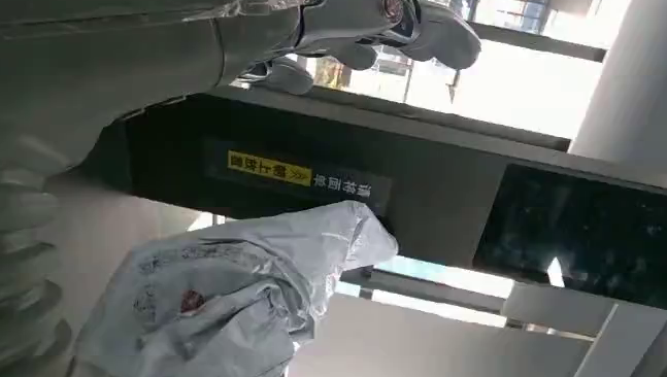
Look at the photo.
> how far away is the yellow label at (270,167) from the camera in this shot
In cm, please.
About 48.8 cm
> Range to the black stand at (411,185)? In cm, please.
About 46.2 cm
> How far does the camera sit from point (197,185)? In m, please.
About 0.523 m
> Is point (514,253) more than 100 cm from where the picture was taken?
No
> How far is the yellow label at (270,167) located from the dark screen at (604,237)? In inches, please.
About 14.1 in
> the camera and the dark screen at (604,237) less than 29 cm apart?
No
